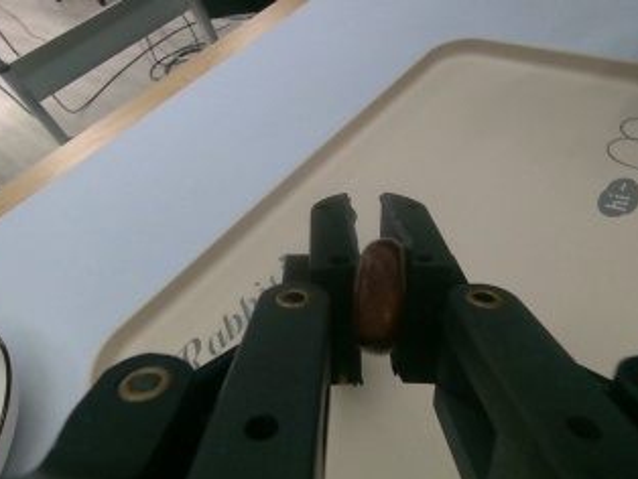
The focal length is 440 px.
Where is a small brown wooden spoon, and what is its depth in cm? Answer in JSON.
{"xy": [378, 289], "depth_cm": 8.5}
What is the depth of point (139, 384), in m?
0.06
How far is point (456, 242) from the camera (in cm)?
25.0
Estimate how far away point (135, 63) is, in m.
2.20
